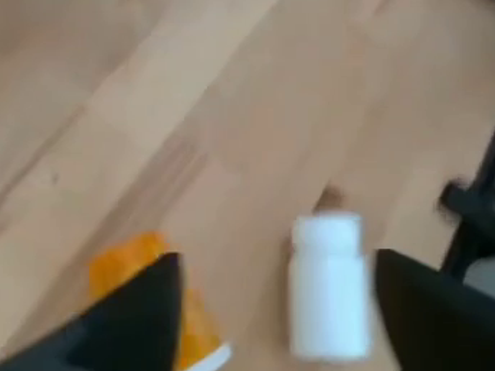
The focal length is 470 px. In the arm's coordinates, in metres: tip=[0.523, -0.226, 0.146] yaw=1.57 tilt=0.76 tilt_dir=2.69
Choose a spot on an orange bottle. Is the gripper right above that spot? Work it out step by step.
Orange bottle: at (125, 260)
Spot straight below the gripper: (146, 306)
Gap right in the image: about -0.016 m
Gap up in the image: about 0.018 m
Image right, in the arm's axes = (cos(yaw), sin(yaw)) = (cos(1.57), sin(1.57)) = (0.001, 1.000)
Image up, in the arm's axes = (-sin(yaw), cos(yaw)) = (-1.000, 0.001)
Move = gap right * image right + gap up * image up = -0.016 * (0.001, 1.000) + 0.018 * (-1.000, 0.001) = (-0.018, -0.016) m
New position = tip + move = (0.523, -0.226) + (-0.018, -0.016) = (0.505, -0.242) m
Distance to move = sqrt((-0.018)^2 + (-0.016)^2) = 0.024 m
Lined up (within 0.02 m)? 0.024 >= 0.02, so no
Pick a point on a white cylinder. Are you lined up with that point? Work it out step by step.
White cylinder: at (327, 285)
Spot straight below the gripper: (146, 306)
Gap right in the image: about 0.088 m
Gap up in the image: about 0.011 m
Image right, in the arm's axes = (cos(yaw), sin(yaw)) = (cos(1.57), sin(1.57)) = (0.001, 1.000)
Image up, in the arm's axes = (-sin(yaw), cos(yaw)) = (-1.000, 0.001)
Move = gap right * image right + gap up * image up = 0.088 * (0.001, 1.000) + 0.011 * (-1.000, 0.001) = (-0.011, 0.088) m
New position = tip + move = (0.523, -0.226) + (-0.011, 0.088) = (0.512, -0.138) m
Distance to move = sqrt((-0.011)^2 + 0.088^2) = 0.089 m
Lined up (within 0.02 m)? 0.089 >= 0.02, so no
